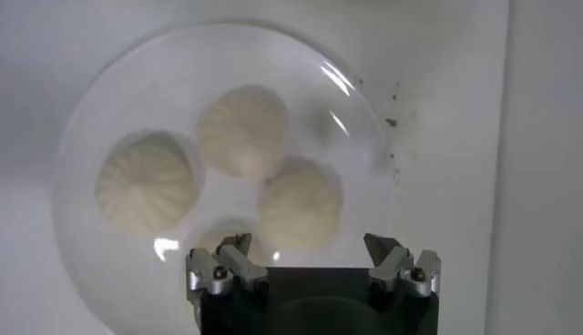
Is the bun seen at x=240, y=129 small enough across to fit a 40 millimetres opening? no
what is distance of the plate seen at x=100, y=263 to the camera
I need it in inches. 10.6 inches
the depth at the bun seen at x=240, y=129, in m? 0.301 metres
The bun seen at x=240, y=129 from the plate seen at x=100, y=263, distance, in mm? 178 millimetres
